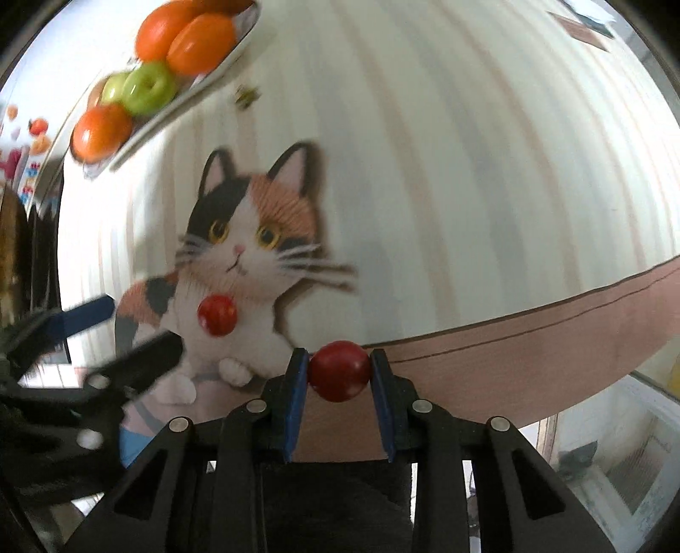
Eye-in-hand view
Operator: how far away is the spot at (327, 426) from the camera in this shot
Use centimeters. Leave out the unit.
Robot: 16.6
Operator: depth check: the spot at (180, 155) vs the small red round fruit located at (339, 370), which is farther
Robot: spot at (180, 155)
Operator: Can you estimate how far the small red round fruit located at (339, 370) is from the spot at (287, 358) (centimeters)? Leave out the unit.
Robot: 6.9
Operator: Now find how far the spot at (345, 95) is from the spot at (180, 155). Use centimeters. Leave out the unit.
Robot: 15.5
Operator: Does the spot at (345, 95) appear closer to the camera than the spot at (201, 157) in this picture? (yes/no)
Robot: yes
